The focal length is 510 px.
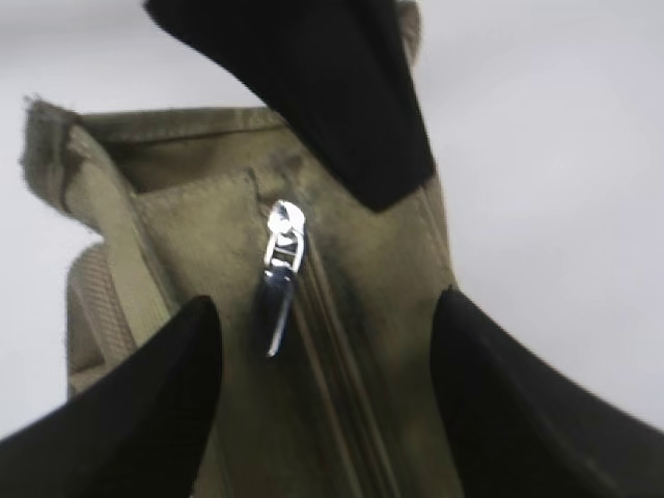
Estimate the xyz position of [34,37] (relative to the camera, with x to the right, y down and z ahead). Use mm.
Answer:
(-190, -122, 325)

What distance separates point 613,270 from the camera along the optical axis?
330 millimetres

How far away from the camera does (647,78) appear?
36.1cm

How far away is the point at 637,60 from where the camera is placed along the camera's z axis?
14.30 inches

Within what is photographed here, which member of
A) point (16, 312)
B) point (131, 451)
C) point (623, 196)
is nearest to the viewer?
point (131, 451)

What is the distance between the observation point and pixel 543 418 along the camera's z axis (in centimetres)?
7.1

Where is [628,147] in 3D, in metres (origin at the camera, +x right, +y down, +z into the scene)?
(0.200, -0.056, 0.349)

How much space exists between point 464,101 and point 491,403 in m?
0.29

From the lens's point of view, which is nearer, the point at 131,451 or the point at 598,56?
the point at 131,451

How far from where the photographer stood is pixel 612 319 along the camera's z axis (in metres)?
0.32

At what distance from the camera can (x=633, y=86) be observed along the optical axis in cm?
35.9

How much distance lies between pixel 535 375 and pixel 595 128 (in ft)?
1.04

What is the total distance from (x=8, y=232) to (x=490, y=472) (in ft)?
1.00

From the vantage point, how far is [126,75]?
0.33 meters

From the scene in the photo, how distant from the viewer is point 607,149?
34.7 cm

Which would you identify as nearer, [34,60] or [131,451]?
[131,451]

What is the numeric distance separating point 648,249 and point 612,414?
31.1 cm

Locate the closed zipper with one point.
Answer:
(332,385)
